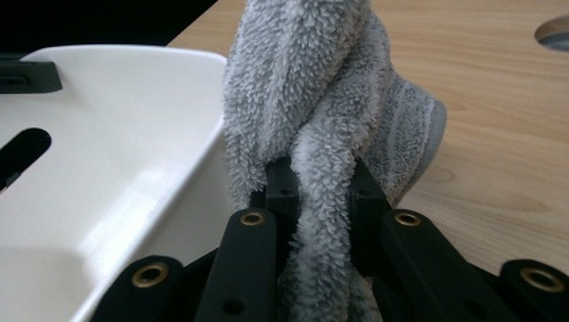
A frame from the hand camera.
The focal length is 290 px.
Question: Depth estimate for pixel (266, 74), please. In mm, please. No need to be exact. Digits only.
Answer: 86

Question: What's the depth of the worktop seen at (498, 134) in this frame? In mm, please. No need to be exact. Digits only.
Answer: 207

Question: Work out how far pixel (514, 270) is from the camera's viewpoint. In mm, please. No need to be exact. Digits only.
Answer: 58

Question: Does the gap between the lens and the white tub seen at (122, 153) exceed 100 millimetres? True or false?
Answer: true

